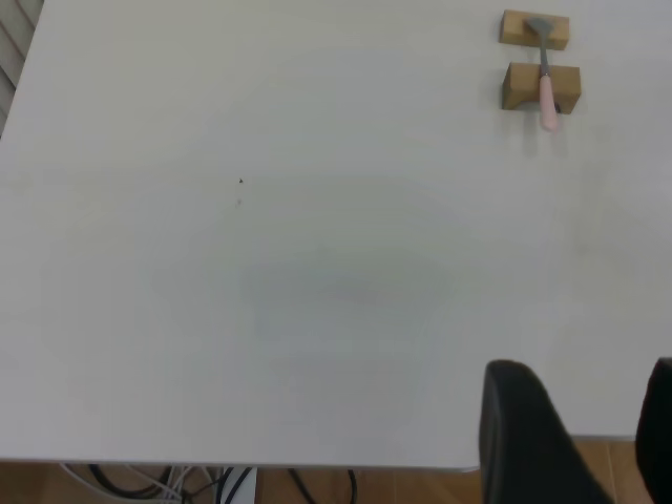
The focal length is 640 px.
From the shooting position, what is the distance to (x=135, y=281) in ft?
1.680

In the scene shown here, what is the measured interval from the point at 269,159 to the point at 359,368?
0.201 meters

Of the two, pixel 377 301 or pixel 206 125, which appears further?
pixel 206 125

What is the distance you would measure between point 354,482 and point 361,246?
2.414ft

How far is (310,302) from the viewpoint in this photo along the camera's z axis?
50.3 centimetres

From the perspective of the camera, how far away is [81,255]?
523 millimetres

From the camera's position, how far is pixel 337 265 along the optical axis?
51.6cm

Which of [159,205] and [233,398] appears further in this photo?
[159,205]

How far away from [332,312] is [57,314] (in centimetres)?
21.2

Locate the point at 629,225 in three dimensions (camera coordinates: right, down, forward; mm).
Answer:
(233, -28, 528)

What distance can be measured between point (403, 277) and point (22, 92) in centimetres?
38.8

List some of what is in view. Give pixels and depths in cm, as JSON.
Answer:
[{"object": "pink spoon", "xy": [545, 79], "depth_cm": 54.2}]

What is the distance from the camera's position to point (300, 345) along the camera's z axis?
48.8 cm

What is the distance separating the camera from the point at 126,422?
18.36 inches

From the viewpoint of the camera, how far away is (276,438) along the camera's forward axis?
460 millimetres

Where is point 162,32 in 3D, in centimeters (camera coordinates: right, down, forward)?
(-17.3, -21.8, 62.1)

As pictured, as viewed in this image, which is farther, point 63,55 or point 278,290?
point 63,55

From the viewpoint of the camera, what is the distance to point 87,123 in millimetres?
577
